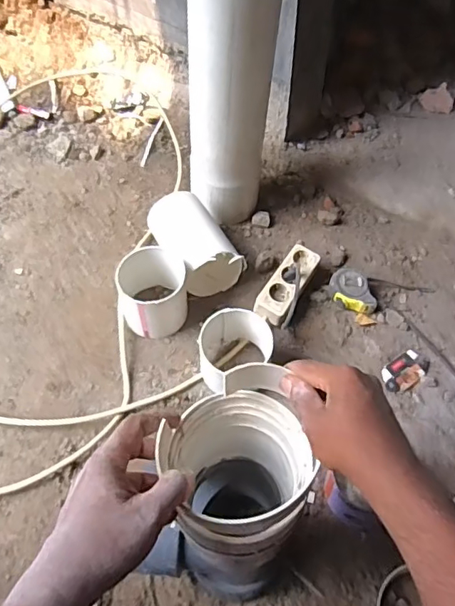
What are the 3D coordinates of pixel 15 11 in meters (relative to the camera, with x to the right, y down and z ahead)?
(-0.580, -0.797, 1.367)

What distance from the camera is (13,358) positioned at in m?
0.927

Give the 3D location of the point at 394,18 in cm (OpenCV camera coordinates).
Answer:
(48.1, -82.0, 140.7)

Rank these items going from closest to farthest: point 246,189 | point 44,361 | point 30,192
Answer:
point 44,361 < point 246,189 < point 30,192

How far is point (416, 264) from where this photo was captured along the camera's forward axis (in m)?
1.035

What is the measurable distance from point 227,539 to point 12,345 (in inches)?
24.35

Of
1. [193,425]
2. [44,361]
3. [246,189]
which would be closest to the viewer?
[193,425]

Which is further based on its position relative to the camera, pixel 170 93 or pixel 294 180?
pixel 170 93

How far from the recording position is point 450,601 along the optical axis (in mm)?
311

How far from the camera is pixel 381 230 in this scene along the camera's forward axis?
3.546 ft

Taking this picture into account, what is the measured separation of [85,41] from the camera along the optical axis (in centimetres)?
136.8

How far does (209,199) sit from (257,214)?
0.121m

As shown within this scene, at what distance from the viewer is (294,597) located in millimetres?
703

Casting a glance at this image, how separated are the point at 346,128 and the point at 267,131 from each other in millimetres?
201

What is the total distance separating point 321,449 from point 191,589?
40.7 cm

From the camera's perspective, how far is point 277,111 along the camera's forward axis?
110.6cm

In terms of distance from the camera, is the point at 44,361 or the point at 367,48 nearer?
the point at 44,361

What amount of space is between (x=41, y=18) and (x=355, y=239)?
1.049 meters

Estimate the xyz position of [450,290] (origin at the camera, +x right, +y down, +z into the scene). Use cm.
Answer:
(43.3, -2.6, 100.0)

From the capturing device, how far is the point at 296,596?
0.703m

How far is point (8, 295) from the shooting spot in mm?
1004

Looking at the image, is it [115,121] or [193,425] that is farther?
[115,121]

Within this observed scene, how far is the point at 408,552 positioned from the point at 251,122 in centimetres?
72.4
